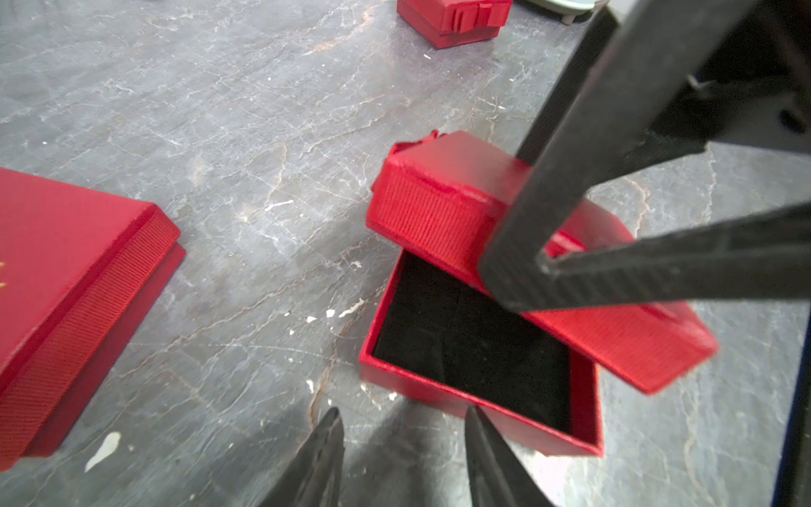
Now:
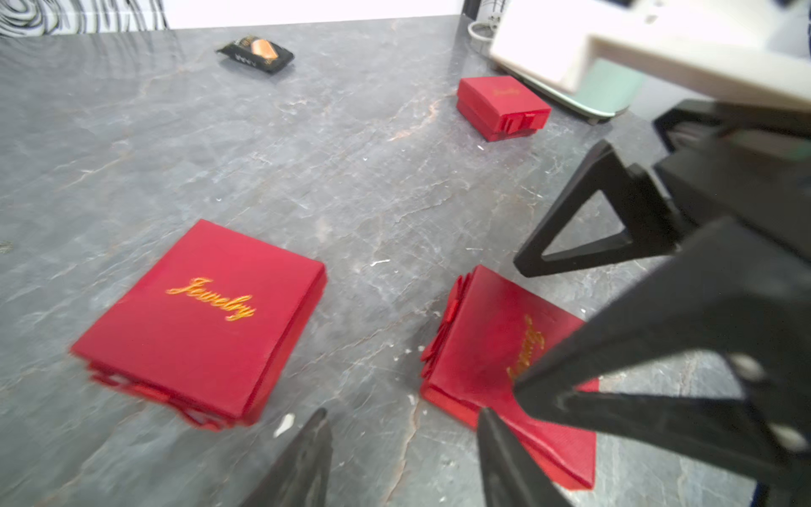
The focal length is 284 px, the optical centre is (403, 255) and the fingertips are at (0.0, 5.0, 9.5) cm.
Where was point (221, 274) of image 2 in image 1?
out of view
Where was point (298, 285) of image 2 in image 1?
[100, 237]
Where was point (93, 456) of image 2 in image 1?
out of view
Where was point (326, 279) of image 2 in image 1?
[194, 233]
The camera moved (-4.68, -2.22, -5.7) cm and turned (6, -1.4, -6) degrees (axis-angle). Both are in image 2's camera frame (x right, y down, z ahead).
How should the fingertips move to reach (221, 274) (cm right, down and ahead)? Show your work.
In image 1: out of view, so can't triangulate
Depth ≈ 15.9 cm
Right of the camera = (x - centre x) × depth / focal length = (221 - 403) × 15.9 / 284 = -10.2 cm
Down from the camera = (y - centre y) × depth / focal length = (274 - 255) × 15.9 / 284 = 1.1 cm
Offset = (right, down, depth) - fingertips = (-10.2, 1.1, 15.9) - (0.0, 5.0, 9.5) = (-10.2, -3.9, 6.4) cm
Between the fingers? no
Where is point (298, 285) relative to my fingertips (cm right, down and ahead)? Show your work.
In image 1: (100, 237)
Lens distortion: small
With the camera's turn undone = (100, 237) rotated by (-6, 1.4, 6) degrees = (118, 237)
Shift in x = 118 - 298 = -180 px
Pixels from centre = 118 - 403 = -285 px
Depth = (focal length × move right - pixels from centre × move ahead) / shift = (284 × (-4.68) - (-285) × (-5.7)) / (-180) = (-1329.12 - 1624.5) / (-180) = -2953.62 / (-180) = 16.4 cm
Right of the camera = (x - centre x) × depth / focal length = (298 - 403) × 16.4 / 284 = -6.1 cm
Down from the camera = (y - centre y) × depth / focal length = (285 - 255) × 16.4 / 284 = 1.7 cm
Offset = (right, down, depth) - fingertips = (-6.1, 1.7, 16.4) - (0.0, 5.0, 9.5) = (-6.1, -3.3, 6.9) cm
Between the fingers? no
